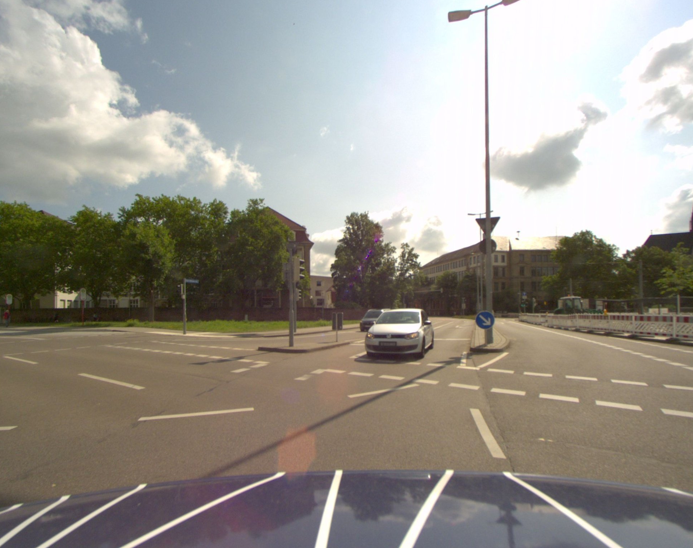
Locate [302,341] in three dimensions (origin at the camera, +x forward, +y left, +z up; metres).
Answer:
(17.23, 2.38, -3.64)

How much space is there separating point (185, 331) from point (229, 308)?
103 feet

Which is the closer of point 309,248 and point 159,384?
point 159,384

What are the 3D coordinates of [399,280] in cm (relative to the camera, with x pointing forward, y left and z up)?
(6768, -1069, -148)

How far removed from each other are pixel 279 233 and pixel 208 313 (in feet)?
54.0

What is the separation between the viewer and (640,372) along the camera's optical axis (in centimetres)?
762

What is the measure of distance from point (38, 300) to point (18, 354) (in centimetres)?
6773

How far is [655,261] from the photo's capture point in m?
74.5

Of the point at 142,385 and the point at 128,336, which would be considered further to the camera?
the point at 128,336

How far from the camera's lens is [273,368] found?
847cm

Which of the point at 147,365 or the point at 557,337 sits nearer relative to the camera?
the point at 147,365

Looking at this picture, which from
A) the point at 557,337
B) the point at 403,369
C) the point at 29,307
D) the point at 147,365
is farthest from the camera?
the point at 29,307

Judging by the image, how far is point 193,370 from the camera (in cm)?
840

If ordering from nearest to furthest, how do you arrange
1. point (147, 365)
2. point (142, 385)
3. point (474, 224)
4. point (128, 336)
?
point (142, 385)
point (147, 365)
point (474, 224)
point (128, 336)

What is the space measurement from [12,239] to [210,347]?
58.9 meters

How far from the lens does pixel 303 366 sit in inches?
346

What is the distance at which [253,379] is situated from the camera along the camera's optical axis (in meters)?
7.13

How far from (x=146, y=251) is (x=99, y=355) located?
21685 mm

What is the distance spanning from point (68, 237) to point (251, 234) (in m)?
25.6

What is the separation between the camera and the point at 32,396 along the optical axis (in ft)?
19.9

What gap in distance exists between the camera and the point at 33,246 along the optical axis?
146 feet

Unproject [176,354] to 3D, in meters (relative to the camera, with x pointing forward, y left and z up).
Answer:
(11.50, 6.21, -2.91)

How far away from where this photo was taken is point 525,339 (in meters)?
15.7
